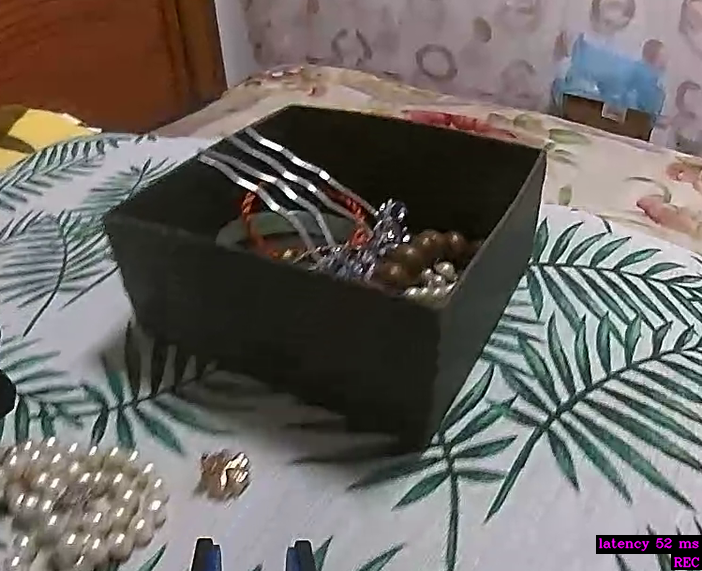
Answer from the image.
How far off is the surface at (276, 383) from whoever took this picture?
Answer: Roughly 0.196 metres.
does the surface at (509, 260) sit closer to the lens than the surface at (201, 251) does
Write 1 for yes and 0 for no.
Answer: 0
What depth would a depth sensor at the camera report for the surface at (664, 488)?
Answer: The surface at (664, 488) sits about 0.163 metres away.
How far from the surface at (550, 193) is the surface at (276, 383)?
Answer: Looks like 0.914 metres.
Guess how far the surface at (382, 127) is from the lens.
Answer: 0.263 metres, roughly.
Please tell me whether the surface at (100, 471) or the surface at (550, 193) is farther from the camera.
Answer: the surface at (550, 193)
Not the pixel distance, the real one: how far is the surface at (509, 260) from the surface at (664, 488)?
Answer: approx 0.096 metres
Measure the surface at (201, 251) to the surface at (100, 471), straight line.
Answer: Best guess: 0.076 metres.
